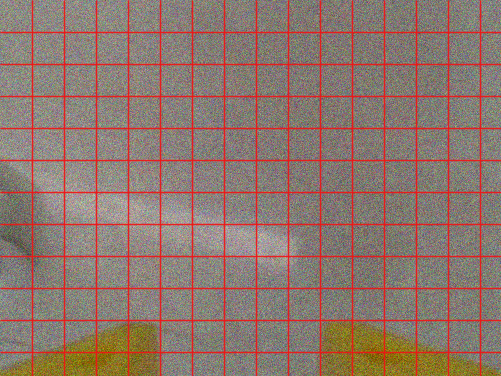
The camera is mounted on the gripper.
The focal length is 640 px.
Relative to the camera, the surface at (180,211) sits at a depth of 14.6 cm.
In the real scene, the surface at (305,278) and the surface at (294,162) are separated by 2.9 cm, point to point.
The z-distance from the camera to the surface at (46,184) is 14.6 cm.
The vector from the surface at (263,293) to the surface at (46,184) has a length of 5.6 cm.
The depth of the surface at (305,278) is 15.0 cm.
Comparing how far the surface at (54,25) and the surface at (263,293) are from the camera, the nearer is the surface at (54,25).
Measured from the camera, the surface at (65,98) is 13.6 cm away.
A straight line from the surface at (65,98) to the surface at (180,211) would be 3.5 cm long.
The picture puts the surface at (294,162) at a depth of 13.7 cm.
